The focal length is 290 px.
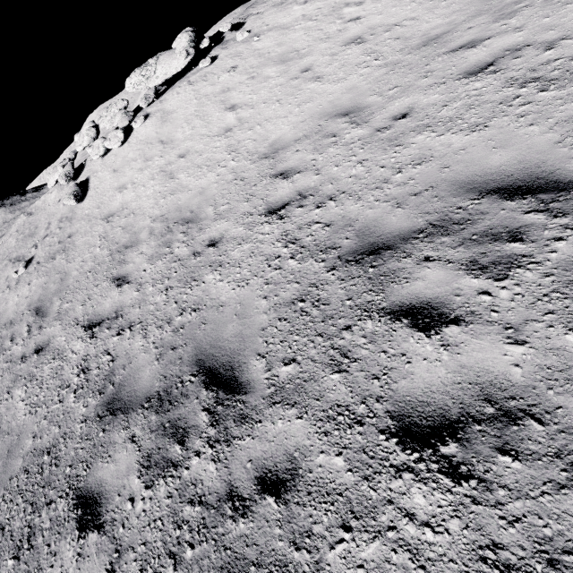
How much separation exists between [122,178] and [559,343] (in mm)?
10679

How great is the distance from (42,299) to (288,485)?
24.9ft

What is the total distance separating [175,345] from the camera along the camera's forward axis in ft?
14.2

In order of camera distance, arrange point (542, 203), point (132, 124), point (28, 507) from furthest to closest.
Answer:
point (132, 124) → point (28, 507) → point (542, 203)

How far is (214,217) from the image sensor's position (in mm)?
6023

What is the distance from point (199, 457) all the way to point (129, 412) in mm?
1471

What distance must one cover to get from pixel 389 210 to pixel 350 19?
25.2 feet

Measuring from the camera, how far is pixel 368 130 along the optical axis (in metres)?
5.36

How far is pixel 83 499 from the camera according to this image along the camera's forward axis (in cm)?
327

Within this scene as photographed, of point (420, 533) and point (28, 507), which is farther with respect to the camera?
point (28, 507)

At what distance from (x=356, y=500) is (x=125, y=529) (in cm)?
237

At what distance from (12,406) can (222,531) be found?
498 cm

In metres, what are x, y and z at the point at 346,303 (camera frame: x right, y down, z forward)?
(0.70, 0.19, 3.35)

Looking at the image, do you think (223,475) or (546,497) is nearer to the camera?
(546,497)

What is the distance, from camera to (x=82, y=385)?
184 inches

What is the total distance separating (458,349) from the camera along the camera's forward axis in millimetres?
2475

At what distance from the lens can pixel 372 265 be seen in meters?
3.52

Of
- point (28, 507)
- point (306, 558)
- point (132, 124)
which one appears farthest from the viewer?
point (132, 124)

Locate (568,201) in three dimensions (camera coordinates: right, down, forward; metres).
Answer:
(2.79, -0.84, 2.84)

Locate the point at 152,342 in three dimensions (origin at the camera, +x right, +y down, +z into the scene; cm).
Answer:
(-216, 90, 461)

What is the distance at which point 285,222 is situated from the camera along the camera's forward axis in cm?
490

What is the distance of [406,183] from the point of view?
417 cm

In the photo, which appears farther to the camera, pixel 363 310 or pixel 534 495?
pixel 363 310
